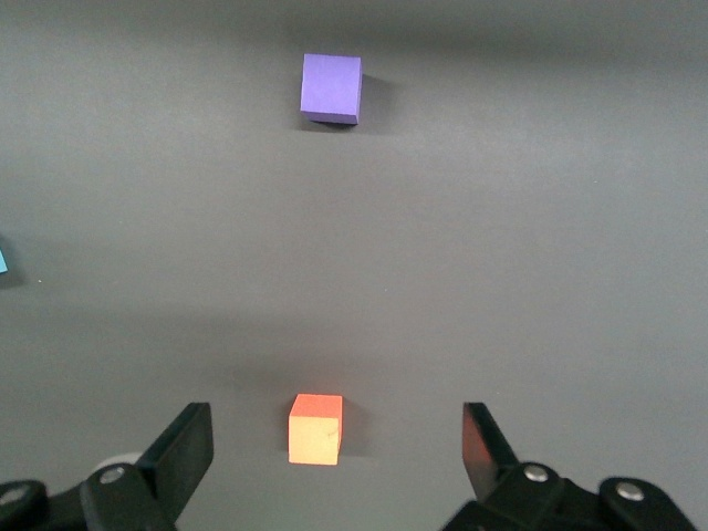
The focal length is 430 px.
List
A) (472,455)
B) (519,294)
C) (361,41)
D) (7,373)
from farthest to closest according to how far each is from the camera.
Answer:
1. (7,373)
2. (519,294)
3. (361,41)
4. (472,455)

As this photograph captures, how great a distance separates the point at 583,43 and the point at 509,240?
245mm

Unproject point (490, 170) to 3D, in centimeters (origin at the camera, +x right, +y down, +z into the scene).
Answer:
(16.4, -11.8, 52.5)

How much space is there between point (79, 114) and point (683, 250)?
30.55 inches

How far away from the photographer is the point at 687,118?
1.662ft

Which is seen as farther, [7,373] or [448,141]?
[7,373]

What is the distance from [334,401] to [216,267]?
233mm

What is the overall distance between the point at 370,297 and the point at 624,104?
38.5 centimetres

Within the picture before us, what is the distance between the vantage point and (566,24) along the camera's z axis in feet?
1.634

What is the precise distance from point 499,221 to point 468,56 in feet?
0.660

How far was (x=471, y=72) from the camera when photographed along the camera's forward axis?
1.674 feet

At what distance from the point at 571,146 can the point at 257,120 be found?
1.265ft

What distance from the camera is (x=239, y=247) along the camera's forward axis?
550mm

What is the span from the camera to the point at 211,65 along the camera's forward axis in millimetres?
520

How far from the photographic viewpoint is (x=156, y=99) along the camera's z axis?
0.528 metres

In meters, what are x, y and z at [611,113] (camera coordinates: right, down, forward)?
(0.305, -0.185, 0.510)

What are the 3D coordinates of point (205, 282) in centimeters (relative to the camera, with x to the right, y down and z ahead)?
(-19.8, 2.0, 55.8)

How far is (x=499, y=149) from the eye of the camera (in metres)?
0.521

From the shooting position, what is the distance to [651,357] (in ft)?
1.801

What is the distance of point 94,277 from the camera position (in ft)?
1.849

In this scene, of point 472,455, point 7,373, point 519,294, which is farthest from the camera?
point 7,373

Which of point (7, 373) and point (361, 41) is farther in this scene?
point (7, 373)
